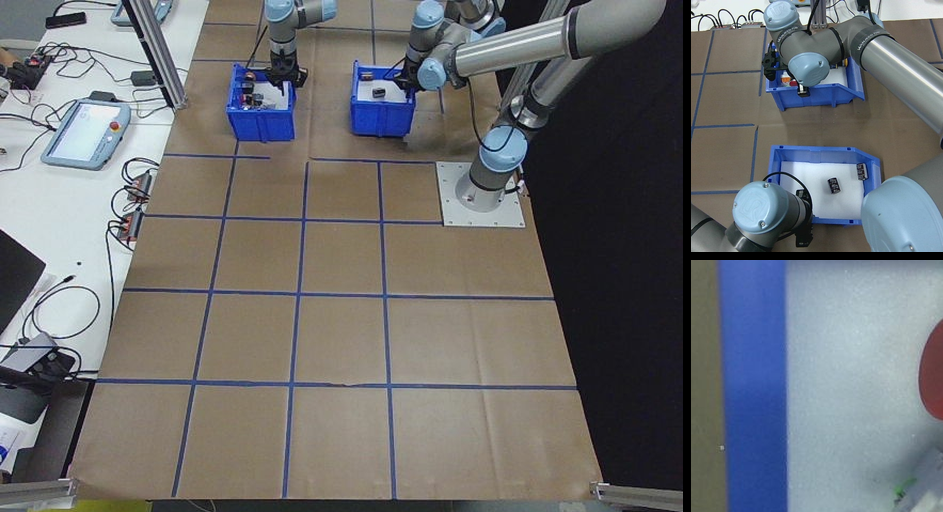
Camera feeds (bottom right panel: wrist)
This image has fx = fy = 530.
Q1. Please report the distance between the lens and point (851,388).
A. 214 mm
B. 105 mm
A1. A

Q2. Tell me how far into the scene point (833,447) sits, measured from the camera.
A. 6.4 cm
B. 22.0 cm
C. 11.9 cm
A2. B

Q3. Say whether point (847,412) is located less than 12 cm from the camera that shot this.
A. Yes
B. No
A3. B

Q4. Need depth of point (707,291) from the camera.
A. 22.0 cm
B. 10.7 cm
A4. A

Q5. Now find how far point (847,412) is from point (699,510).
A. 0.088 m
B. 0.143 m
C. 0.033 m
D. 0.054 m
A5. A

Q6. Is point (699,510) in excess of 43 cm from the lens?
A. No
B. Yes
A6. A

